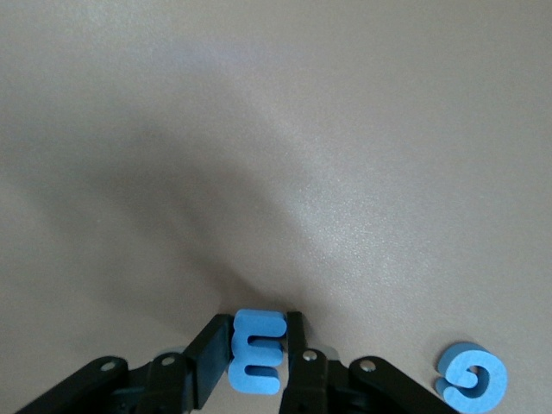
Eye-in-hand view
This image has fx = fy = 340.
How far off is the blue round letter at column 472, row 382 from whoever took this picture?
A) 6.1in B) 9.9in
A) 6.1in
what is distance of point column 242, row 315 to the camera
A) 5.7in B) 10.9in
A) 5.7in
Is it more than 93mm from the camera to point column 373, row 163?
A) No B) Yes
B) Yes
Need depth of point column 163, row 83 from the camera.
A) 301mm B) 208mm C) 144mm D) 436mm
C) 144mm
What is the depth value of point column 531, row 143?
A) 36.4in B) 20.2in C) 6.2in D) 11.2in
C) 6.2in
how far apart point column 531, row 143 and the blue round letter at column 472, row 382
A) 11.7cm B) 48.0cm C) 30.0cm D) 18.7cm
A) 11.7cm
